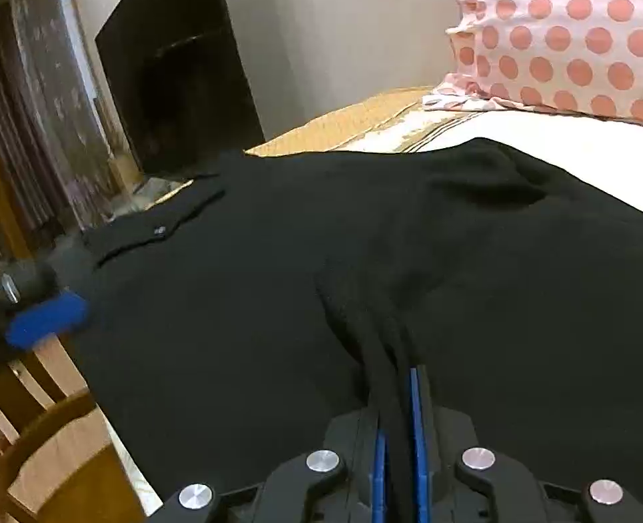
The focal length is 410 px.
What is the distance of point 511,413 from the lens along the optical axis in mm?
121

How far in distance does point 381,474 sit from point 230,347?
4.90 inches

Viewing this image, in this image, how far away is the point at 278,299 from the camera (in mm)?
206

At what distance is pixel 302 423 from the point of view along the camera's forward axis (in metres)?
0.141

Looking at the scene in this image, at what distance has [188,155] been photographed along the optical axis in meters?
1.159

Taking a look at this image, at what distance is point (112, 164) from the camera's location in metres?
2.215

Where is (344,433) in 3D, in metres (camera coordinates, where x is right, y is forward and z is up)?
(0.004, 0.089, -0.039)

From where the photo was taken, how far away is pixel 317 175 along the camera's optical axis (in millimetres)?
312

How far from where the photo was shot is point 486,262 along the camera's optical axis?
0.180 metres

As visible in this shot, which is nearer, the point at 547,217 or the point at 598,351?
the point at 598,351

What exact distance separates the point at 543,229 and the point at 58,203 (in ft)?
10.102

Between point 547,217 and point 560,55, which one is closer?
point 547,217

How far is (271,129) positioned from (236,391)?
3.403ft

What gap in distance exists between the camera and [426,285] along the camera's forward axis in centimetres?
18.3

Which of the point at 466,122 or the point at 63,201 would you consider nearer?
the point at 466,122

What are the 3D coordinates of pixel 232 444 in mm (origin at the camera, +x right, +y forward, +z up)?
(-36, 140, -67)

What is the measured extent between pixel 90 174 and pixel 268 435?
3004mm

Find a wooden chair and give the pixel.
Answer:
(89, 518)
